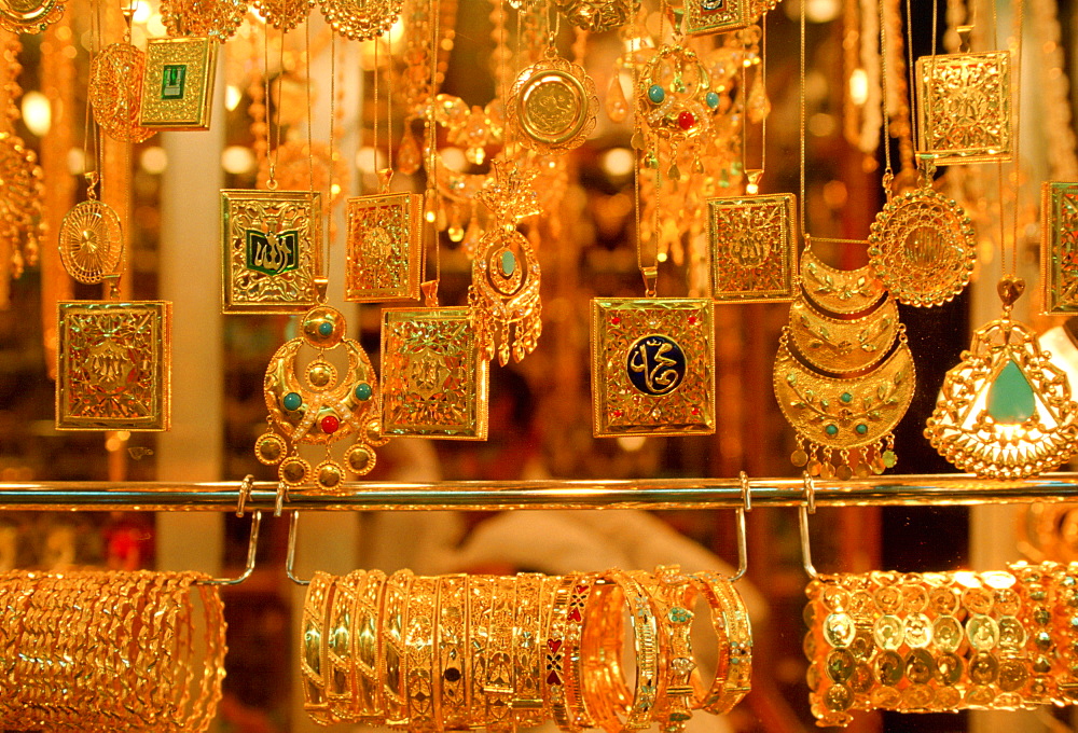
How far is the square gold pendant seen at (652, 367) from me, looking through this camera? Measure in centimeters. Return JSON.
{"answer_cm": 63.0}

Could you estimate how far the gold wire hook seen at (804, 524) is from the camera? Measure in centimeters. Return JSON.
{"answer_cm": 63.5}

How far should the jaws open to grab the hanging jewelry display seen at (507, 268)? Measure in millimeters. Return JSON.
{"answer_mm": 30}

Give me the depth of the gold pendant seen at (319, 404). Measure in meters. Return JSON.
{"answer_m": 0.633}

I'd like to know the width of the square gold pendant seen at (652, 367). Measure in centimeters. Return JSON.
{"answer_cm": 5.4}

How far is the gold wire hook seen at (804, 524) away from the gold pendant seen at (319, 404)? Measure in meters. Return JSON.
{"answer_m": 0.221}

